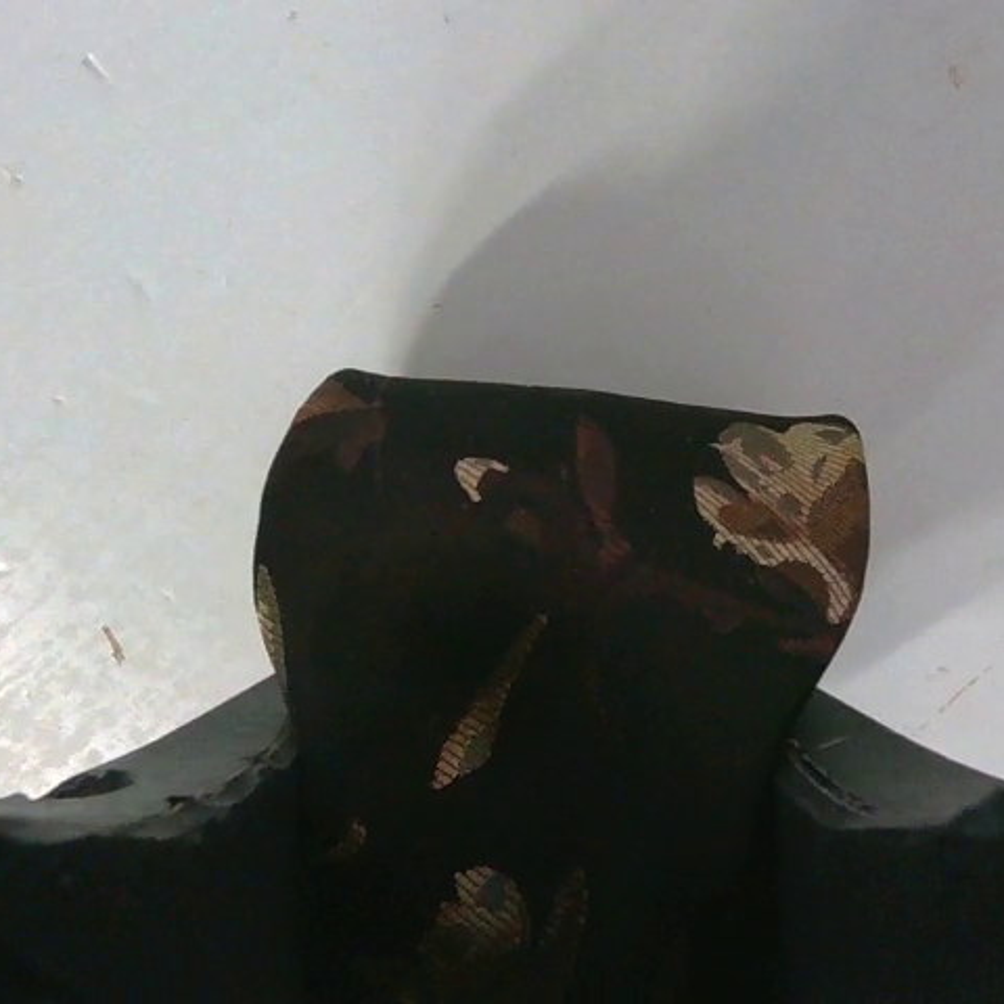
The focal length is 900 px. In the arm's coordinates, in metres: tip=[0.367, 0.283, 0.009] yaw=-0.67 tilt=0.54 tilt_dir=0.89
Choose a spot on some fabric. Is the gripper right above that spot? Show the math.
Fabric: at (561, 563)
Spot straight below the gripper: (530, 611)
Offset right in the image ≈ 0.004 m
Offset up in the image ≈ 0.032 m
Image right, in the arm's axes = (cos(yaw), sin(yaw)) = (cos(-0.67), sin(-0.67)) = (0.784, -0.621)
Image up, in the arm's axes = (-sin(yaw), cos(yaw)) = (0.621, 0.784)
Move = offset right × image right + offset up × image up = 0.004 × (0.784, -0.621) + 0.032 × (0.621, 0.784) = (0.023, 0.023) m
Target = tip + move = (0.367, 0.283) + (0.023, 0.023) = (0.390, 0.306) m
Distance to move = √(0.023² + 0.023²) = 0.033 m
Lined up (within 0.02 m)? 0.033 ≥ 0.02, so no
